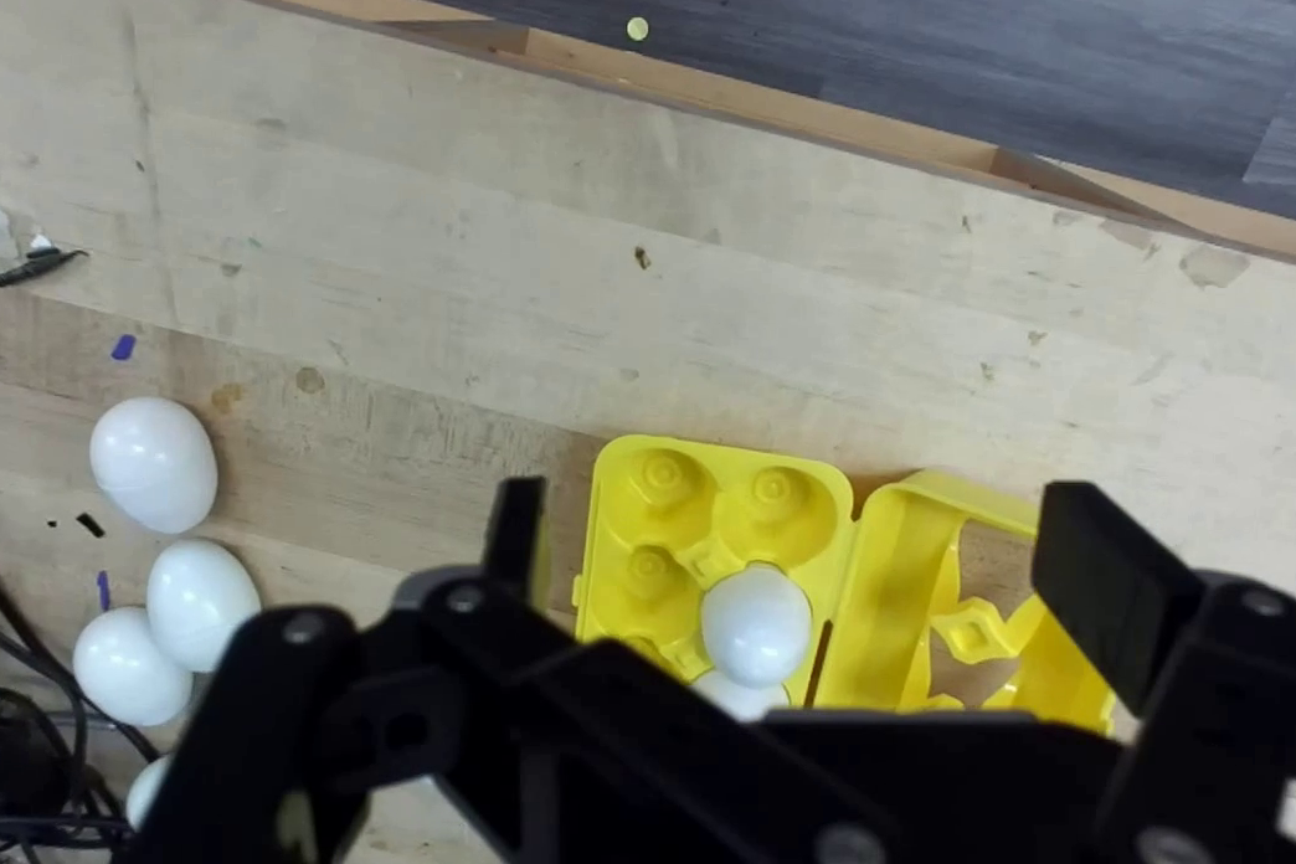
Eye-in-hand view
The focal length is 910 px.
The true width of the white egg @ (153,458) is 2.3 inches.
